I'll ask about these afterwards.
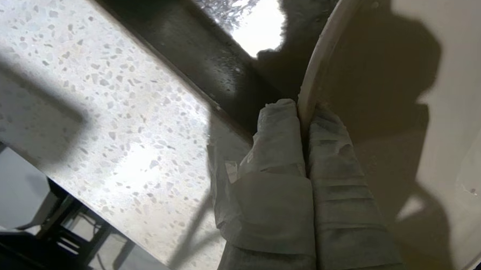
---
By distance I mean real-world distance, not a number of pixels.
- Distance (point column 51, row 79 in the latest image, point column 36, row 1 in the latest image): 3.9 centimeters
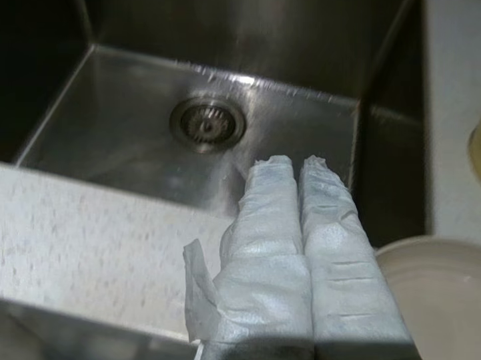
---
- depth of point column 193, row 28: 67.1 centimeters
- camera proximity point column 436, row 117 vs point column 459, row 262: Point column 459, row 262
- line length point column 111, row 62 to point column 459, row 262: 61.6 centimeters
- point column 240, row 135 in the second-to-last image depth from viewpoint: 18.3 centimeters
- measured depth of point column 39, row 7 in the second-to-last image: 18.3 centimeters
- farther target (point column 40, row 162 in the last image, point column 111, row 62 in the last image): Point column 111, row 62 in the last image
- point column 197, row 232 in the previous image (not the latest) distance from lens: 20.6 centimeters
